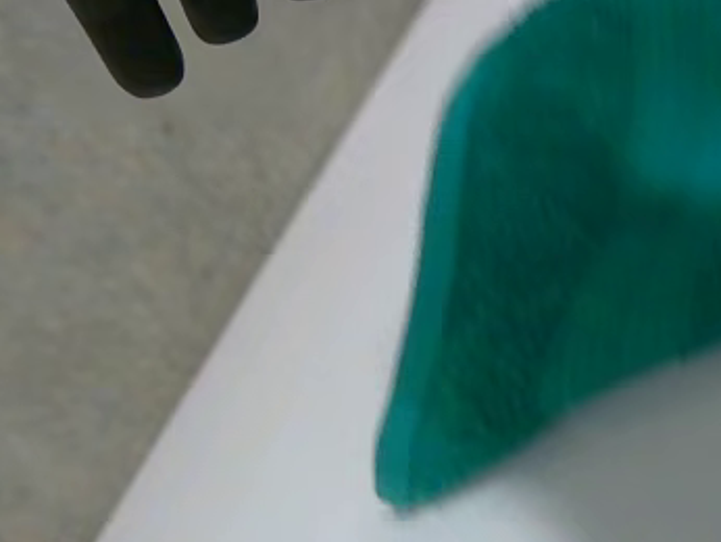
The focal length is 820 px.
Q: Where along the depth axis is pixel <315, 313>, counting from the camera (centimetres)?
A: Somewhere near 44.6 centimetres.
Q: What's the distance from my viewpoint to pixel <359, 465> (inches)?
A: That's 12.7 inches.
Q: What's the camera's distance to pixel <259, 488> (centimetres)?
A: 38.9 centimetres, roughly.
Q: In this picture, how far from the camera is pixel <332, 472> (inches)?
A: It's 13.3 inches away.
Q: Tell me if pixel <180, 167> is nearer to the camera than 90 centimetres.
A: yep
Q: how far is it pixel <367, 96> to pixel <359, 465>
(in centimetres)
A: Close to 31.8 centimetres.
